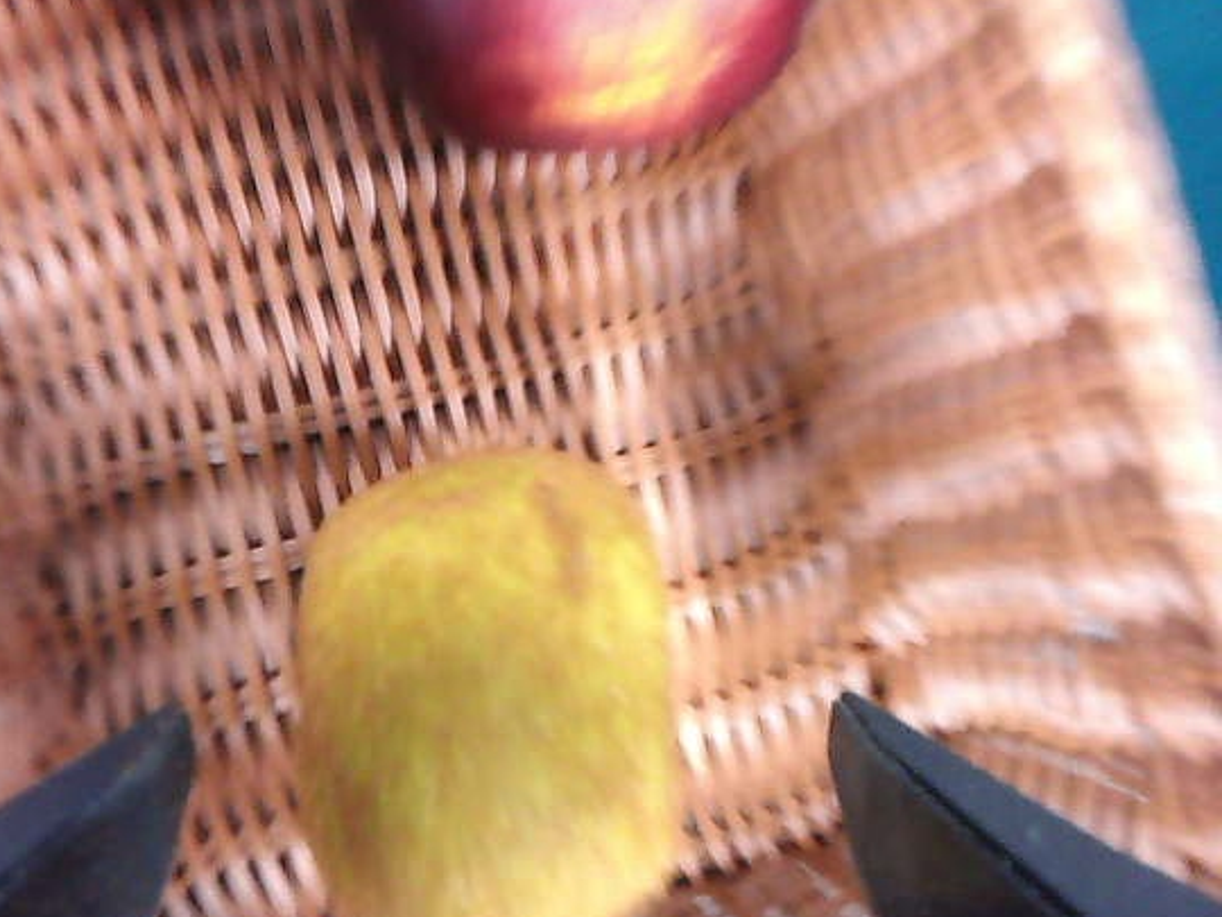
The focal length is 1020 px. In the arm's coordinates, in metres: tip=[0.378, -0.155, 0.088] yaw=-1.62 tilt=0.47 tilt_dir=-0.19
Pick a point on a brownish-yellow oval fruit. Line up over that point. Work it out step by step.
Brownish-yellow oval fruit: pixel (487, 709)
Going straight down, the gripper lands at: (521, 725)
Offset right in the image ≈ -0.004 m
Offset up in the image ≈ 0.002 m
Image right, in the arm's axes = (cos(yaw), sin(yaw)) = (cos(-1.62), sin(-1.62)) = (-0.049, -0.999)
Image up, in the arm's axes = (-sin(yaw), cos(yaw)) = (0.999, -0.049)
Move = offset right · image right + offset up · image up = -0.004 · (-0.049, -0.999) + 0.002 · (0.999, -0.049) = (0.002, 0.004) m
New position = tip + move = (0.378, -0.155) + (0.002, 0.004) = (0.380, -0.151) m
Length of the move = √(0.002² + 0.004²) = 0.004 m
Lined up before moving (within 0.02 m)? 0.004 < 0.02, so yes
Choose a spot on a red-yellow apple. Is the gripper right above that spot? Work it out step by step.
Red-yellow apple: pixel (578, 30)
Going straight down, the gripper lands at: (521, 725)
Offset right in the image ≈ 0.008 m
Offset up in the image ≈ 0.088 m
Image right, in the arm's axes = (cos(yaw), sin(yaw)) = (cos(-1.62), sin(-1.62)) = (-0.049, -0.999)
Image up, in the arm's axes = (-sin(yaw), cos(yaw)) = (0.999, -0.049)
Move = offset right · image right + offset up · image up = 0.008 · (-0.049, -0.999) + 0.088 · (0.999, -0.049) = (0.088, -0.012) m
New position = tip + move = (0.378, -0.155) + (0.088, -0.012) = (0.466, -0.167) m
Length of the move = √(0.088² + (-0.012)²) = 0.089 m
Lined up (within 0.02 m)? 0.089 ≥ 0.02, so no
